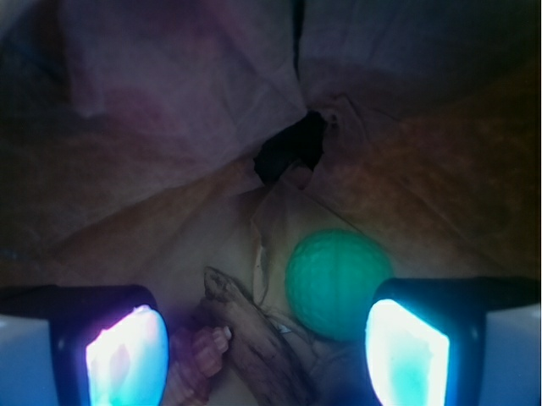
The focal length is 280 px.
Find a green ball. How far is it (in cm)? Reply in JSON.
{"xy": [334, 283], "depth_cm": 8.7}
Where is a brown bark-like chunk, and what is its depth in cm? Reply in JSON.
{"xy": [255, 331], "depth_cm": 10.3}
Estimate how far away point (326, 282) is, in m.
0.088
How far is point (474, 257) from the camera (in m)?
0.109
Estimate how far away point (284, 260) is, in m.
0.120
